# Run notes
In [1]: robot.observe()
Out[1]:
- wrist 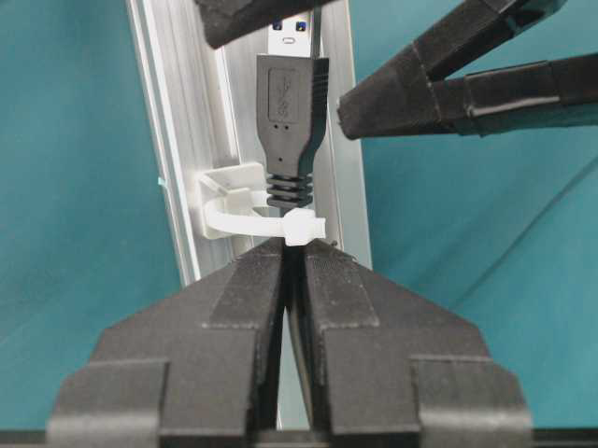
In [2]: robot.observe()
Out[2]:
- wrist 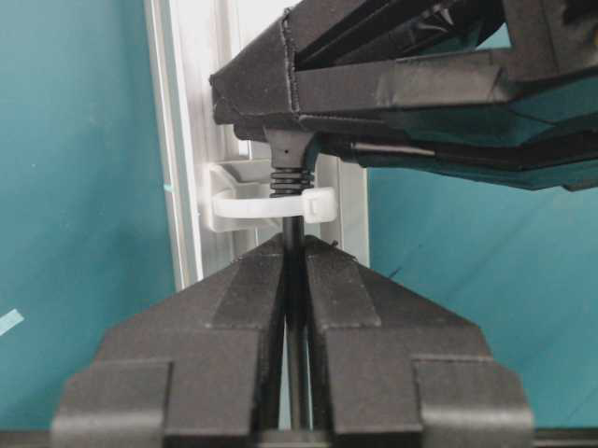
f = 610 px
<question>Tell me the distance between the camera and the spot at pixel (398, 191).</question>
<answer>The spot at pixel (398, 191) sits about 237 millimetres away.</answer>
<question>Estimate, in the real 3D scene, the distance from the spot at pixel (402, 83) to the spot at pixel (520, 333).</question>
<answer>My estimate is 211 millimetres.</answer>
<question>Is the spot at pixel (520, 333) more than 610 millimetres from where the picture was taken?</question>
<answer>No.</answer>
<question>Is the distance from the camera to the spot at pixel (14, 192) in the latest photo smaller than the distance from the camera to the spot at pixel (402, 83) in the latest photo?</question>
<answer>No.</answer>
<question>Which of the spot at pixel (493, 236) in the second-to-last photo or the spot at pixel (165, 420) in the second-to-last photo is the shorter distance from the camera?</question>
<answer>The closer one is the spot at pixel (165, 420) in the second-to-last photo.</answer>
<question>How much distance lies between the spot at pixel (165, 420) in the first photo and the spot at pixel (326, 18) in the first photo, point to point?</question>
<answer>approx 134 millimetres</answer>
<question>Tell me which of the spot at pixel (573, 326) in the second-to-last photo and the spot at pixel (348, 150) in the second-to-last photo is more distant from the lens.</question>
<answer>Probably the spot at pixel (573, 326) in the second-to-last photo.</answer>
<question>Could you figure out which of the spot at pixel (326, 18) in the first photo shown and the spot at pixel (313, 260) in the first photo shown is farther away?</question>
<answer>The spot at pixel (326, 18) in the first photo shown.</answer>
